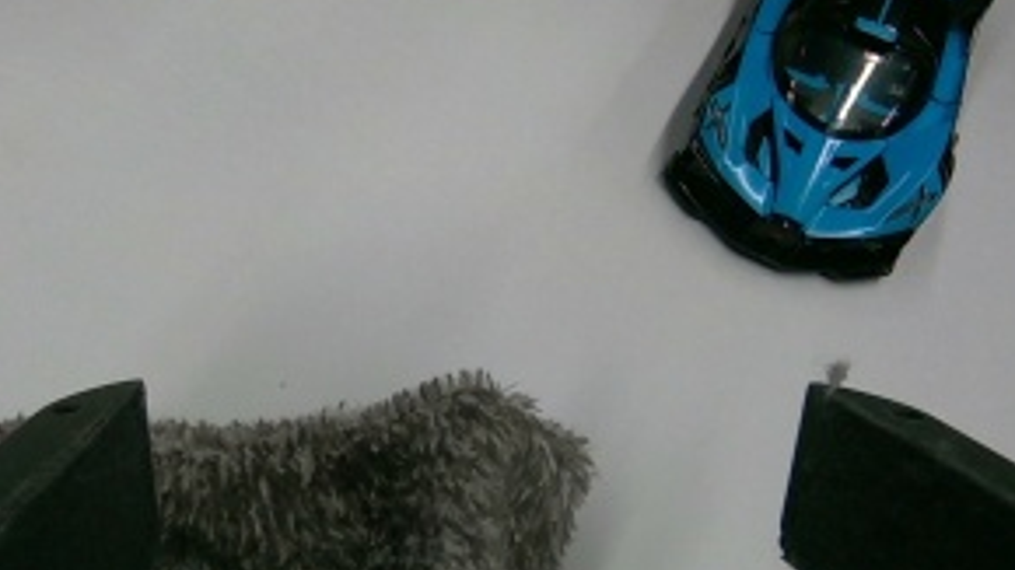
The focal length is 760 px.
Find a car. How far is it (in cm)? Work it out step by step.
Pixel: (813, 169)
Opposite edges: (741, 32), (954, 138)
Apparent span = √((954 − 741)² + (138 − 32)²) = 238 px
Actual span ≈ 6.4 cm
Depth = focal length × actual span / apparent span = 760 × 6.4 / 238 = 20.4 cm
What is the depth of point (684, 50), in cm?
25.0
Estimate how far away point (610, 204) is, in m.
0.217
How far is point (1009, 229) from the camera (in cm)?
22.4
